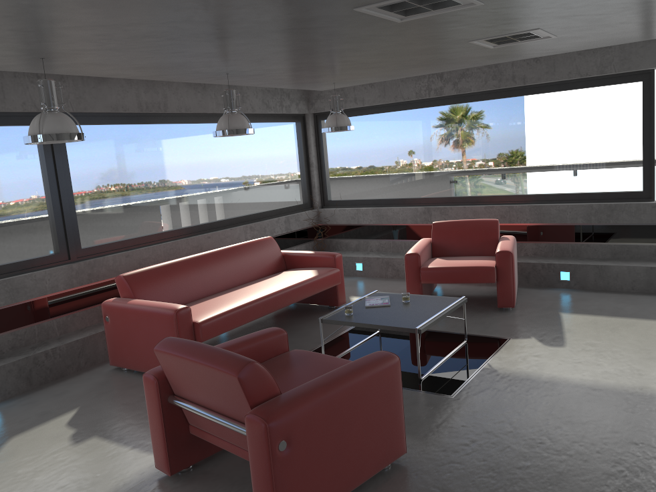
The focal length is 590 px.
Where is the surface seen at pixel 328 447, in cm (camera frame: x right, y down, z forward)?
(0, 103, 303)

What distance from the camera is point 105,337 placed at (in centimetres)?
589

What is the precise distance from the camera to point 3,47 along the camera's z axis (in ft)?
11.8

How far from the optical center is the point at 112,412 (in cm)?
462

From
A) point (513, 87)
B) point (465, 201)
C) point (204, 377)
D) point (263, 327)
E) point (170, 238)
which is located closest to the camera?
point (204, 377)

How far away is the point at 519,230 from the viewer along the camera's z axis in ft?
25.2

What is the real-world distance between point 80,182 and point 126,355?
195 cm

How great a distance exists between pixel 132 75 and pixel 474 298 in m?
4.43

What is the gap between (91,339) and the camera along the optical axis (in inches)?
227

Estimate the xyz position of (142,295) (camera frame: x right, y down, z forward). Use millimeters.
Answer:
(-1749, 469, 5593)

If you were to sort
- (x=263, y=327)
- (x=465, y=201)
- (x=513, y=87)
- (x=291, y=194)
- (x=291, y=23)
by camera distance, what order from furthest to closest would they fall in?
(x=291, y=194) > (x=465, y=201) > (x=513, y=87) > (x=263, y=327) > (x=291, y=23)

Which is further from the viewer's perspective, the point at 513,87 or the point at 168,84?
the point at 513,87

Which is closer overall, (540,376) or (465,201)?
(540,376)

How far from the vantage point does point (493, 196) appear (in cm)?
792

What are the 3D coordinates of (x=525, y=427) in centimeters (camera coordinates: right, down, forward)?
(128, 117, 382)

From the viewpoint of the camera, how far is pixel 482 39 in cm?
473

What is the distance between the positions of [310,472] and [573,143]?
19.2 ft

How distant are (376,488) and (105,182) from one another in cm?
456

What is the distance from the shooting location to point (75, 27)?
3.24 metres

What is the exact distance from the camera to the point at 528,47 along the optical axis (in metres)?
5.39

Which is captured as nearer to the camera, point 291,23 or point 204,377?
point 204,377

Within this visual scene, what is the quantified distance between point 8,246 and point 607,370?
17.5 feet

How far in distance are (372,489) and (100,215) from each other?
441 centimetres
